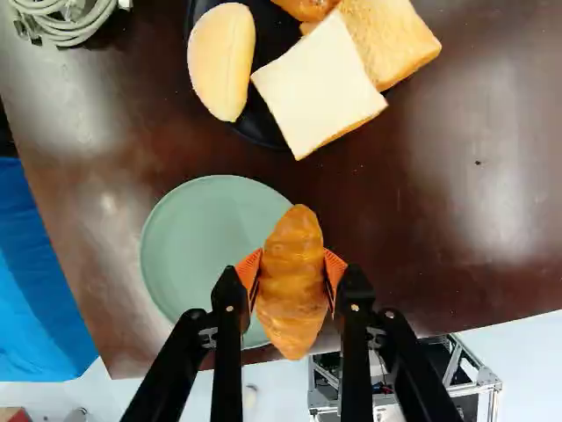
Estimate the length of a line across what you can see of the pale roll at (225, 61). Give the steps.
True span ≈ 6.5 cm
Opposite edges: (187, 55), (251, 65)
Span in pixels = √((251 - 187)² + (65 - 55)²) = 65 px
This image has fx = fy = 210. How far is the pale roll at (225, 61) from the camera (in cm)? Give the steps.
Distance = focal length · true span / span in pixels = 210 · 6.5 / 65 = 21.0 cm
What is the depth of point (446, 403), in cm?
7.7
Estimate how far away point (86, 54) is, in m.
0.262
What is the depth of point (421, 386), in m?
0.084
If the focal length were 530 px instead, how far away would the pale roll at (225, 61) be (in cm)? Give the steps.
Distance = focal length · true span / span in pixels = 530 · 6.5 / 65 = 53.0 cm
